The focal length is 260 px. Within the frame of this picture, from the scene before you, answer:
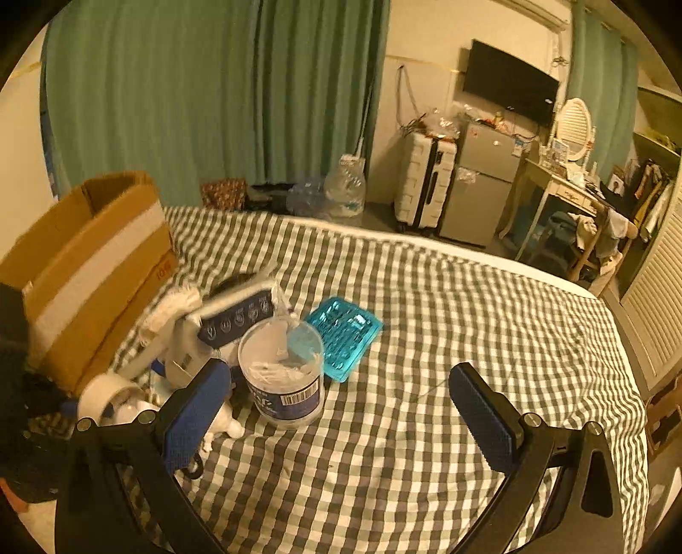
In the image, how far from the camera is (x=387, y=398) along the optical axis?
226 mm

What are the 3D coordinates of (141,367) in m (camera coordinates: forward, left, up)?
(0.207, 0.209, -0.085)

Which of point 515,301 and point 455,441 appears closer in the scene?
point 455,441

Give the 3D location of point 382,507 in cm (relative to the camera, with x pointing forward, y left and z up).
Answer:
(15.4, -3.3, -17.8)

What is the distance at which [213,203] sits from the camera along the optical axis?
1.41 metres

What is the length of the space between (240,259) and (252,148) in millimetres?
1803

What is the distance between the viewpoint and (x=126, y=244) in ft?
0.71

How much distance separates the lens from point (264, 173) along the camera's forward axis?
1912mm

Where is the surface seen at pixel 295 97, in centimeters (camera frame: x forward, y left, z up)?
(151.8, 32.6, 135.2)

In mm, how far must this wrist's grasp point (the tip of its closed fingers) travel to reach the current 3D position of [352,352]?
124

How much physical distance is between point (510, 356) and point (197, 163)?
165.6 centimetres

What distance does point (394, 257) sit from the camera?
35.9 centimetres

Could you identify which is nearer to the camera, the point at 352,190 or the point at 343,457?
the point at 343,457

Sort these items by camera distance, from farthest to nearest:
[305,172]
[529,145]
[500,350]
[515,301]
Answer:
[305,172], [529,145], [515,301], [500,350]

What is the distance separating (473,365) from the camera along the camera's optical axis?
0.26 meters

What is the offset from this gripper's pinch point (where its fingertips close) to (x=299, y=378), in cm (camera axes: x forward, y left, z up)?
(3.1, 2.8, -2.3)

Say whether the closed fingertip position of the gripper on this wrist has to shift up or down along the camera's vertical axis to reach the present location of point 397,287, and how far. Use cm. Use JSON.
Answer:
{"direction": "up", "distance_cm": 3.5}

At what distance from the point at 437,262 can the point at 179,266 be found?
0.38m

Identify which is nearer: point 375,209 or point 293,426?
point 293,426

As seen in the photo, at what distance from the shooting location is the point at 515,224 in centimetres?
162.4

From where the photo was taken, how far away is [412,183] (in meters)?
1.41

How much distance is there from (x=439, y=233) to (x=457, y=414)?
1.55m

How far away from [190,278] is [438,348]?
1.066 ft

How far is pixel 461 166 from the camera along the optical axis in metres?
1.28

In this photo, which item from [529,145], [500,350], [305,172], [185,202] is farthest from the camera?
[305,172]

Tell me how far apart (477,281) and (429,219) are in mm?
1318

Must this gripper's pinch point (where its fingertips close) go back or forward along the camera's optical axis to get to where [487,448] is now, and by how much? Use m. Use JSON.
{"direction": "back", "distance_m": 0.063}
